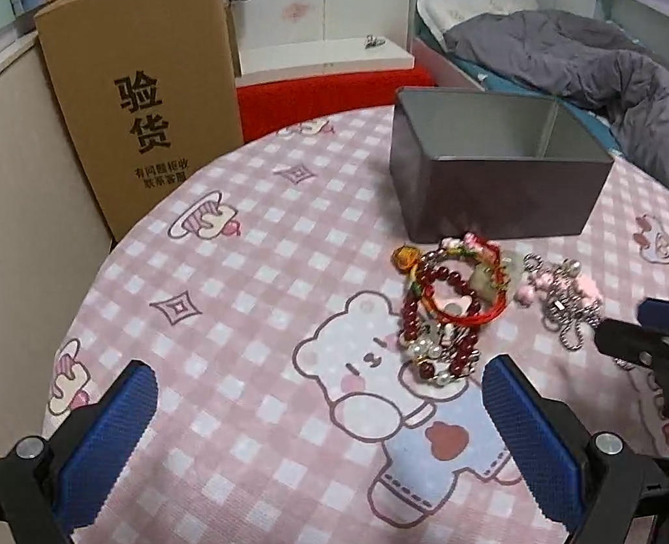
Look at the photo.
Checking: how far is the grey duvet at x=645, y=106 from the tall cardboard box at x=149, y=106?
Roughly 130.1 cm.
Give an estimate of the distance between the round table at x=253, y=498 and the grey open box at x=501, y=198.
Roughly 21.6 cm.
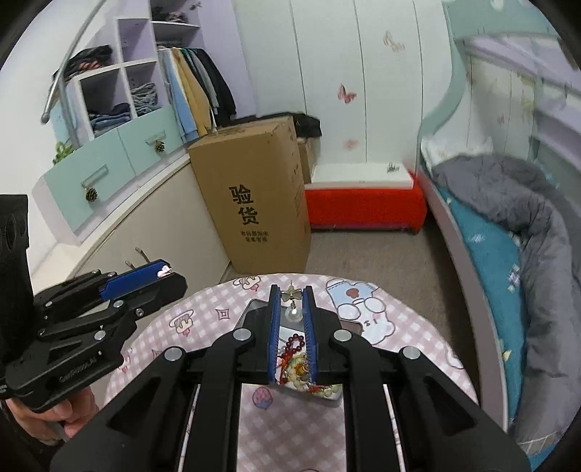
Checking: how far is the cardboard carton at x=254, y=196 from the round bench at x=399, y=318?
Roughly 83.6 cm.
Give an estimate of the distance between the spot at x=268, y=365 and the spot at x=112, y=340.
Roughly 7.7 cm.
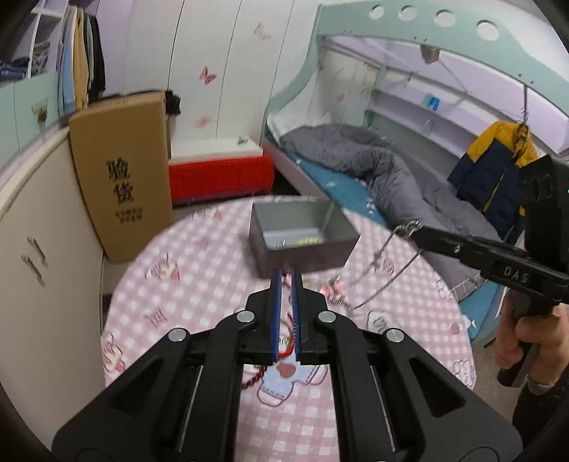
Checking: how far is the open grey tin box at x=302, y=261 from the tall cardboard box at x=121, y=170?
Roughly 87.8 cm.
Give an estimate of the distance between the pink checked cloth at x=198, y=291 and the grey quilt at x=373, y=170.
Roughly 120.8 cm.
